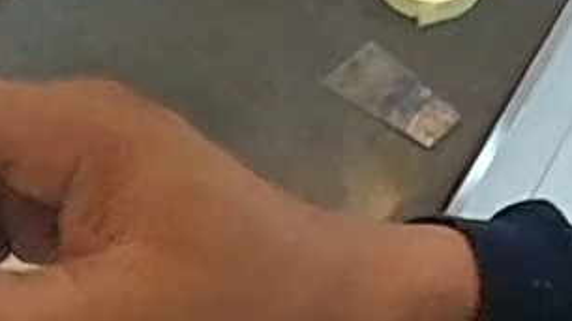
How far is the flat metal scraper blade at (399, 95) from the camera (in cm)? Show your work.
Opposite edges: (344, 59), (447, 137)
Actual span ≈ 9.9 cm
Span in pixels = √((447 − 344)² + (137 − 59)²) = 129 px
Focal length ≈ 1040 px
Distance from the camera = focal length × actual span ÷ span in pixels = 1040 × 9.9 ÷ 129 = 79.8 cm
